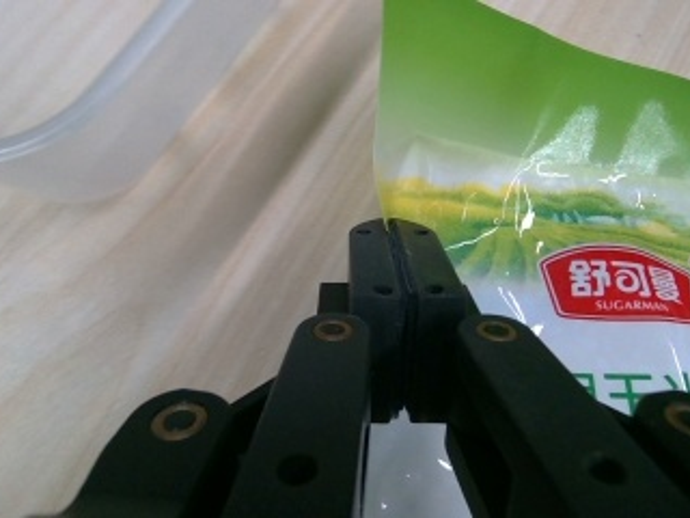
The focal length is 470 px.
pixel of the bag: (611, 216)
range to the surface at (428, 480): 12 cm
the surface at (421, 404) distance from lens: 8 cm
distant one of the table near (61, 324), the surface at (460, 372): the table near (61, 324)
